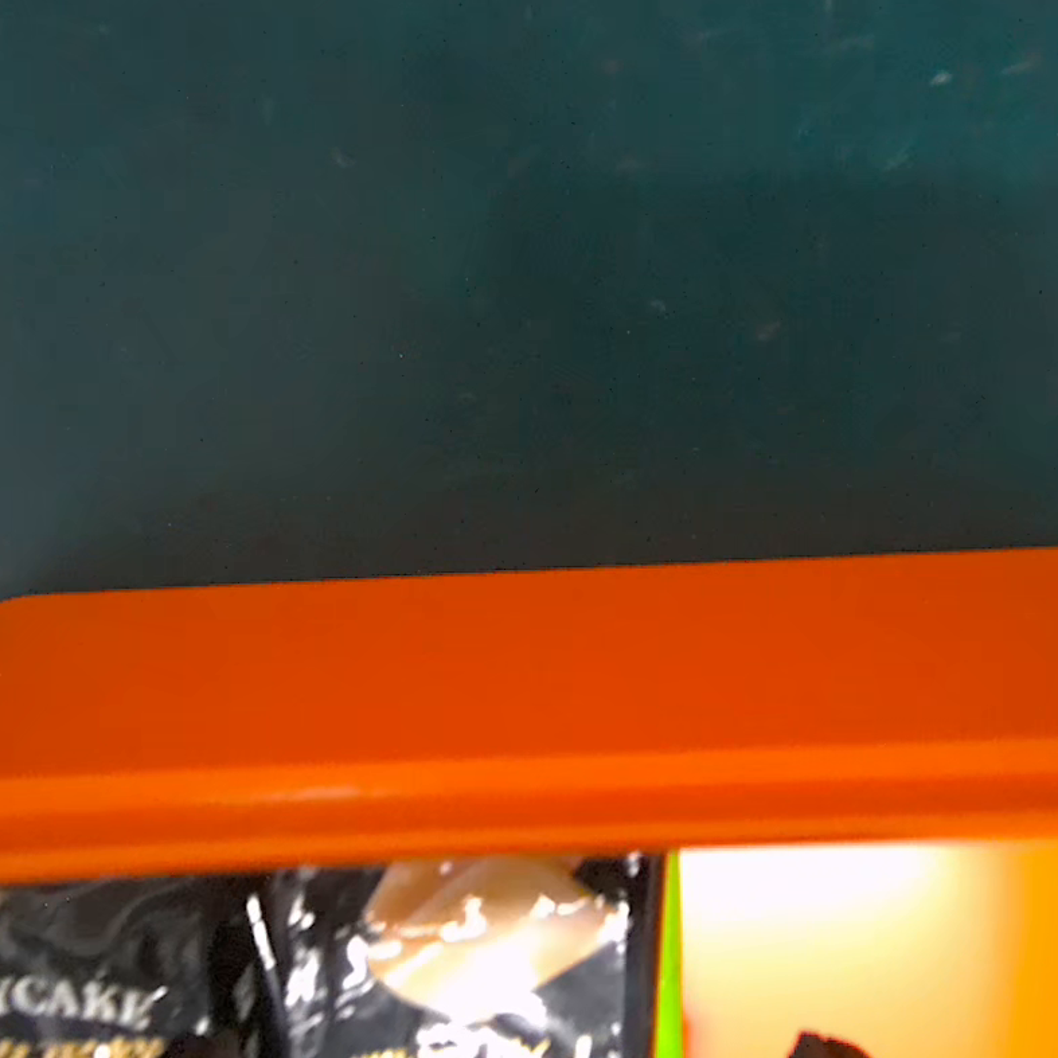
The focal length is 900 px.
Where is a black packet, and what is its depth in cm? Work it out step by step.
Location: (463, 982)
Endpoints: (278, 1047), (651, 1043)
Size in the image = √((651 - 278)² + (1047 - 1043)²) = 373 px
Physical size ≈ 4.2 cm
Depth = focal length · physical size / size in the image = 900 · 4.2 / 373 = 10.1 cm
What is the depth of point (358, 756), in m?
0.072
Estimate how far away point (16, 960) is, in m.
0.101
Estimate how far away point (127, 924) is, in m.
0.100
